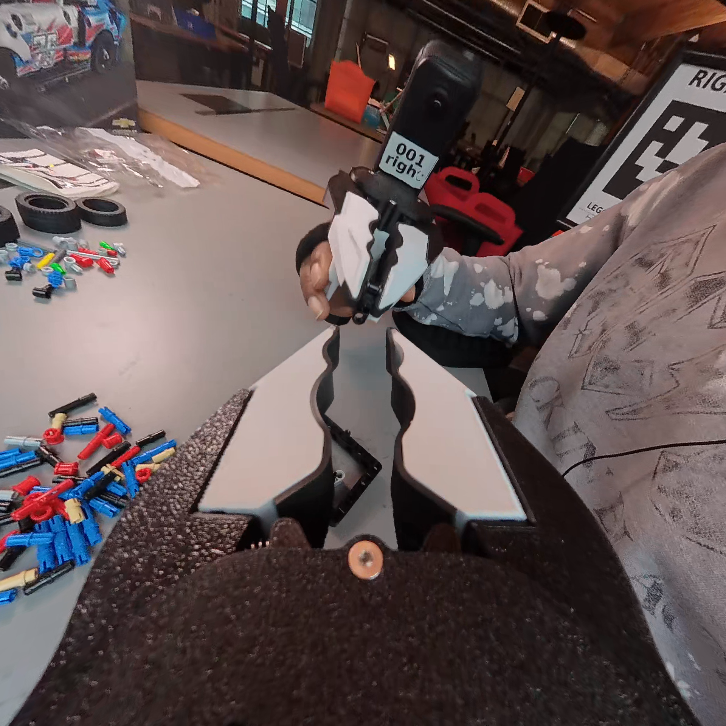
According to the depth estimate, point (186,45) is 263.0 cm from the camera.
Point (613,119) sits 438.5 cm from the camera.
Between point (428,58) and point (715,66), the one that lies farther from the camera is point (715,66).
